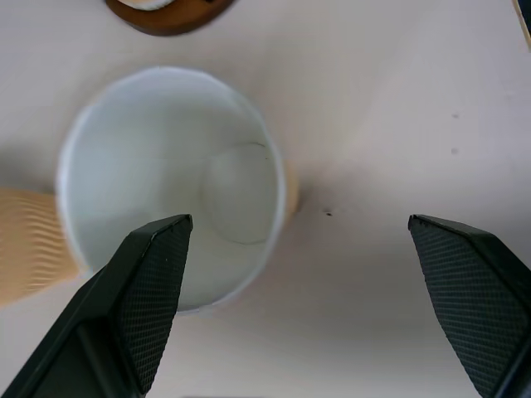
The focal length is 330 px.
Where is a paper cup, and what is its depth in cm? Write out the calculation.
Pixel: (36, 260)
Edges: (38, 194), (38, 290)
Size in the image = 290 − 194 = 96 px
Real size ≈ 5.3 cm
Depth = focal length × real size ÷ size in the image = 330 × 5.3 ÷ 96 = 18.2 cm
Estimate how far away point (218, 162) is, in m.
0.182
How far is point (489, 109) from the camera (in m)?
0.154
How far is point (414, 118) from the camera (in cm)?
16.3
